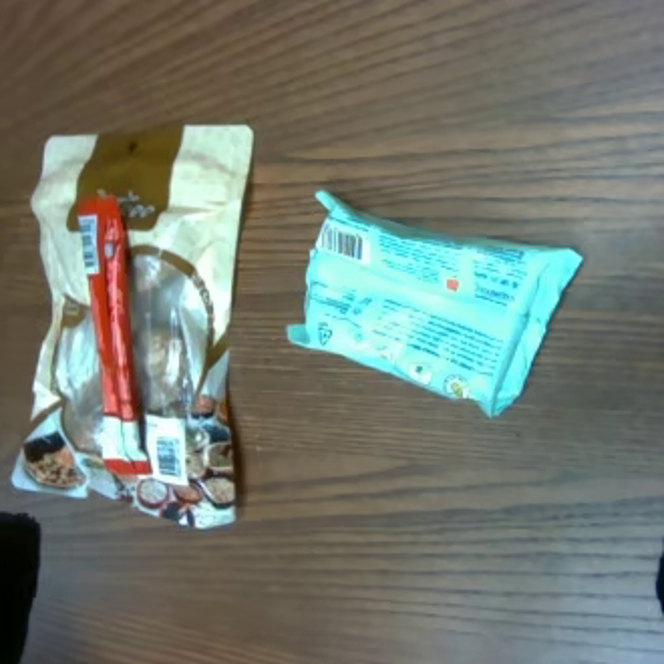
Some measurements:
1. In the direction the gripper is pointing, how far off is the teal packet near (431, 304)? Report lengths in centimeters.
Measured along the approach axis, the fingertips are short of the teal packet near (431, 304) by 19.9 cm.
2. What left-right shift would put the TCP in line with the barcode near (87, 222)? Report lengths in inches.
With respect to the gripper tips, the lateral displacement of the barcode near (87, 222) is 5.9 in left.
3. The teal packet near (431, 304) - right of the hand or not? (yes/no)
Yes.
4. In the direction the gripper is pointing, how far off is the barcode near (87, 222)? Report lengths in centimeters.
The fingertips would draw level with the barcode near (87, 222) after a forward move of 27.7 cm.
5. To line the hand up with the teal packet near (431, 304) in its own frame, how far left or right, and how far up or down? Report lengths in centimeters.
In the end effector's frame, pointing the fingers straight at the teal packet near (431, 304) calls for a shift of 3.4 cm right and 4.8 cm down.
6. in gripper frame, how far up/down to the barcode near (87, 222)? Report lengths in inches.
The up/down offset of the barcode near (87, 222) from the tool axis, in gripper coordinates, is 1.3 in down.
